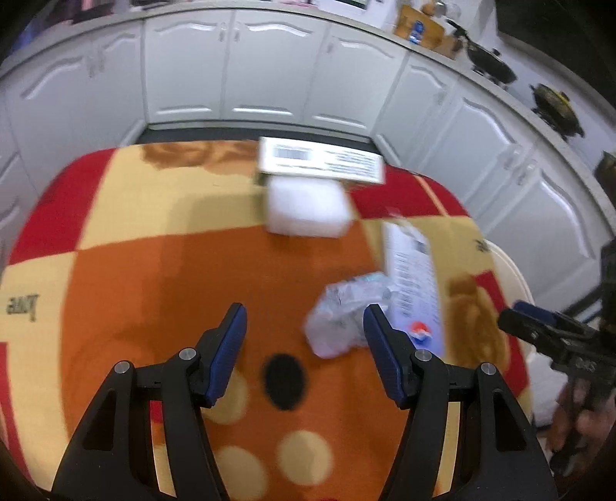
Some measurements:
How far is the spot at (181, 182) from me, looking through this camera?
7.5 in
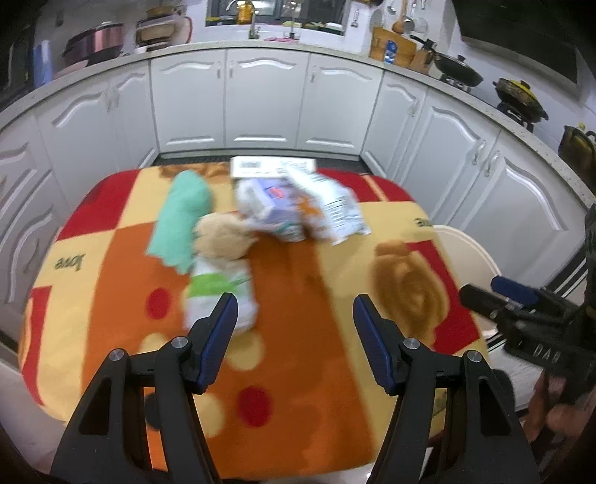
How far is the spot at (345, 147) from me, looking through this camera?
56.8 in
